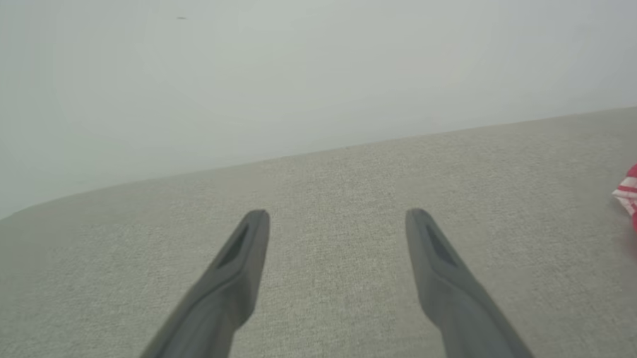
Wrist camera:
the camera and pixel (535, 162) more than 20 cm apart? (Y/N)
Y

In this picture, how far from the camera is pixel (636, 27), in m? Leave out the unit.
0.552

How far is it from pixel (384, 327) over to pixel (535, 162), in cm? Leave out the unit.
23.7

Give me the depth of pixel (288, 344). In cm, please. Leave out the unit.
19.7

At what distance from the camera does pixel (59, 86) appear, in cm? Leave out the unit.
57.6

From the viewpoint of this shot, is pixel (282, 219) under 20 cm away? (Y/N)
N

